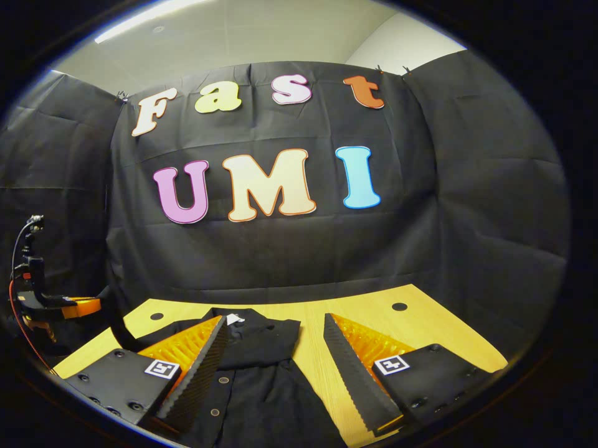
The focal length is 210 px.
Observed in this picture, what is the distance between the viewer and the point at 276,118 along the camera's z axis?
801 mm

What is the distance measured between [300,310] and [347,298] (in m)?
0.177

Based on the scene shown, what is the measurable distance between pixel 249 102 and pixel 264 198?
0.535 metres

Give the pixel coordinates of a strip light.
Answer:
(150, 20)

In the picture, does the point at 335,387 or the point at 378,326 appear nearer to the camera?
the point at 335,387

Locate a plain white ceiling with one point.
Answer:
(248,30)

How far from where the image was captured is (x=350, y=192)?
0.832m

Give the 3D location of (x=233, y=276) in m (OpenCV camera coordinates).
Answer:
(-0.283, 0.258, 0.835)

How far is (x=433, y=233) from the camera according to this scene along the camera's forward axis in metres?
0.892

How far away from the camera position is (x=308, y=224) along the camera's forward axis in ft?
2.738

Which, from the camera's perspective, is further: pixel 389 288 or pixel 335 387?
pixel 389 288

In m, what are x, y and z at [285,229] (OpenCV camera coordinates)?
(-0.053, 0.025, 0.830)

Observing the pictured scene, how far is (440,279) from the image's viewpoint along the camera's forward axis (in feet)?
2.942

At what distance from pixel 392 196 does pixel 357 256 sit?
34.4cm

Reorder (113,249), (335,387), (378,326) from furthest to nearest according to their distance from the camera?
(113,249) → (378,326) → (335,387)

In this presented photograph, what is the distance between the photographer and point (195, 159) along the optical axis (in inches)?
30.31

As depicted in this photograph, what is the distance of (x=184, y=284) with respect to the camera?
0.815 meters

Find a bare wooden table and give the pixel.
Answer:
[436,329]

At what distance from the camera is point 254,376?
30.1 centimetres

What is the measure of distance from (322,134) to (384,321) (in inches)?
32.51
